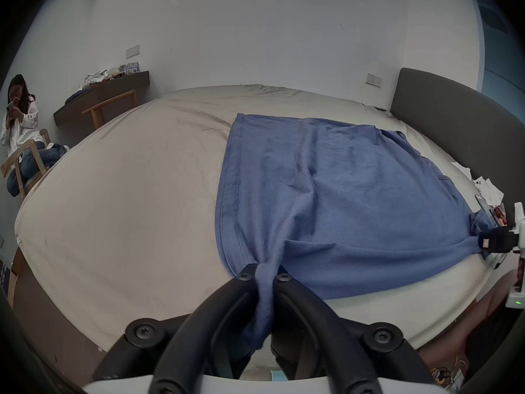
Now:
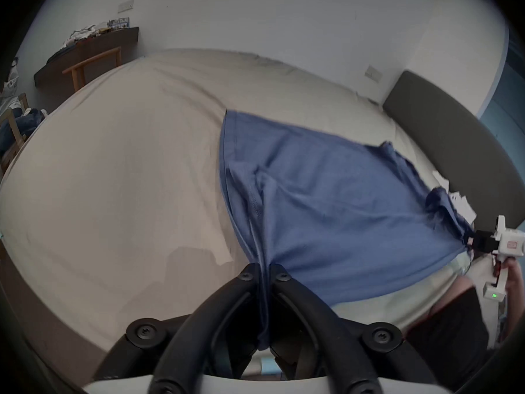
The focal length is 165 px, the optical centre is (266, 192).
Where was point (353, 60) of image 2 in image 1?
[352, 72]
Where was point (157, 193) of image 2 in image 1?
[169, 200]
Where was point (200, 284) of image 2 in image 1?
[205, 284]
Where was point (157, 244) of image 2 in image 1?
[164, 244]
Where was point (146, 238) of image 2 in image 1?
[154, 239]
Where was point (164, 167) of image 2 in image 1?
[177, 178]
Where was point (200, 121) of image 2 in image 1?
[211, 141]
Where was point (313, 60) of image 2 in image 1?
[315, 80]
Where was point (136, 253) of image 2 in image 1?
[143, 253]
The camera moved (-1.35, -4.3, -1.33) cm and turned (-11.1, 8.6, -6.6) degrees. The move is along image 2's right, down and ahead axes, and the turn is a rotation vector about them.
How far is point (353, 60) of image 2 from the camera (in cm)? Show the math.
Match in image 1: (352, 72)
Lens distortion: too large to triangulate
Depth ~ 93.3 cm
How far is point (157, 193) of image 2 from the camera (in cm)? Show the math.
Match in image 1: (169, 200)
Lens distortion: too large to triangulate
Depth ~ 18.3 cm
